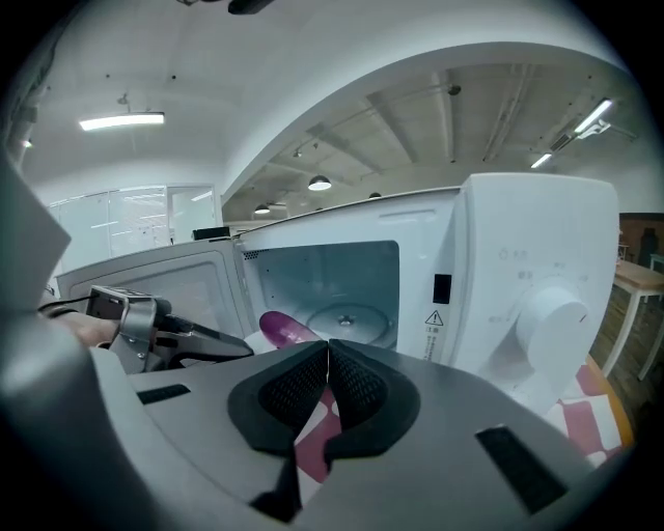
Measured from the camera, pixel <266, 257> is 0.327 m away.
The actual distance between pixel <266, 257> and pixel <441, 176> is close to 5.484 m.
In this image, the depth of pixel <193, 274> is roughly 0.226 m.
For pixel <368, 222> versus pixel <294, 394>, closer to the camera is pixel <294, 394>.
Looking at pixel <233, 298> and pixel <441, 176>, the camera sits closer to pixel <233, 298>.
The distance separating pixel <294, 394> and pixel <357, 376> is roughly 0.035 m.
